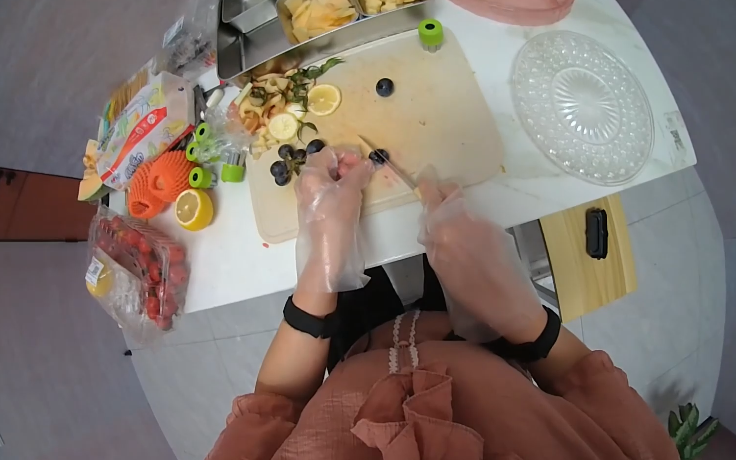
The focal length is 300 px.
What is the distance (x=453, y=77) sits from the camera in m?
0.35

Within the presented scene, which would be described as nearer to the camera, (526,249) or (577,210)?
(577,210)

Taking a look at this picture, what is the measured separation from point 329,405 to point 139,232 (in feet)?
1.26

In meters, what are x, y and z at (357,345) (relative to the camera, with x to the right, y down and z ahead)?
(-0.017, 0.183, 0.454)

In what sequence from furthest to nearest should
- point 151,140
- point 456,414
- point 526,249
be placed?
point 526,249, point 151,140, point 456,414

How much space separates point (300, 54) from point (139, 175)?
31.8 cm

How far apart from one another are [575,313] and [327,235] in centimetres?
59.2

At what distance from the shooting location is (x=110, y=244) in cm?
36.0

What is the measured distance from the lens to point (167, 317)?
1.297ft

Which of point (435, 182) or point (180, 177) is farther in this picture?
point (180, 177)

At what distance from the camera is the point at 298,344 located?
1.030ft

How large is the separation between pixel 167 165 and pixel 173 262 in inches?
6.05

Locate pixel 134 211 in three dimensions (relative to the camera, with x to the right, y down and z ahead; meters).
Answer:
(-0.381, -0.033, 0.385)

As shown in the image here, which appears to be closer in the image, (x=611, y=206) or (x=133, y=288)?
(x=133, y=288)

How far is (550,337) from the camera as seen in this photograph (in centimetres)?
26.4

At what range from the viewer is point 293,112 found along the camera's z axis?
382 mm

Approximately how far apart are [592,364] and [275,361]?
0.36 meters

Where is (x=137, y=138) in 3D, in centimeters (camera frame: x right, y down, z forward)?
(-37.3, -15.1, 36.5)

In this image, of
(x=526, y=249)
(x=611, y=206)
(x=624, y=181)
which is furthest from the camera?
(x=526, y=249)

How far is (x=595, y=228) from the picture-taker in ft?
1.79

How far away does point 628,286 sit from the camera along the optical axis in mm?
526

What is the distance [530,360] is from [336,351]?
28.5cm

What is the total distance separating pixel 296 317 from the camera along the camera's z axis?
32.0 cm
